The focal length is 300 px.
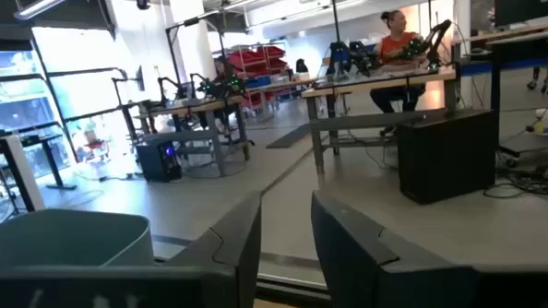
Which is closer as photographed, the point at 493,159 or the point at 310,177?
the point at 493,159

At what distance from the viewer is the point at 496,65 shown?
2476mm

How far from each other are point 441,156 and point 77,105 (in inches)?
219.54

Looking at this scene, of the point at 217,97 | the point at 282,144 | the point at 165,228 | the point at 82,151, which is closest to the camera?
the point at 165,228

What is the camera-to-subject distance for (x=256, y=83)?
16.955 ft

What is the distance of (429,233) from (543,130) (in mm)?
1803

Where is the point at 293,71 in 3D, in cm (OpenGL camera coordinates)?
(35.8, 150.9, -553.7)

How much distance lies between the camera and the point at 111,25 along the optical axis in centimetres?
539.7

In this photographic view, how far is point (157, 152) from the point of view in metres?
3.913

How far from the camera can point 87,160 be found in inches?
200.45

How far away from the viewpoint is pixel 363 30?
4.434 m

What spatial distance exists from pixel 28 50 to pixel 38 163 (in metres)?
1.854

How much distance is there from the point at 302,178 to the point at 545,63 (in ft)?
7.033

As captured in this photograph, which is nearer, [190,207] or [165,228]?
[165,228]

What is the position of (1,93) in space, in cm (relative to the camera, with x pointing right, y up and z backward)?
(-419.7, 93.1, -446.9)

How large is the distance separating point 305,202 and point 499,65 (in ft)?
6.268

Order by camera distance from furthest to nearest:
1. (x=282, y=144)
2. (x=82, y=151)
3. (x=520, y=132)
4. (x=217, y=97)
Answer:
(x=82, y=151), (x=282, y=144), (x=217, y=97), (x=520, y=132)

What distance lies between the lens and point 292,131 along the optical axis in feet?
16.683

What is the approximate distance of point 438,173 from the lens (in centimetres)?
209.5

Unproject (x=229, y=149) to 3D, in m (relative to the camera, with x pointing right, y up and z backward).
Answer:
(-0.658, 0.062, -4.415)

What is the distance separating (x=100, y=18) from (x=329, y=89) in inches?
195.09

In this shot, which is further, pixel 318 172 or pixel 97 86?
pixel 97 86

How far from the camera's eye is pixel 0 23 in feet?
14.747
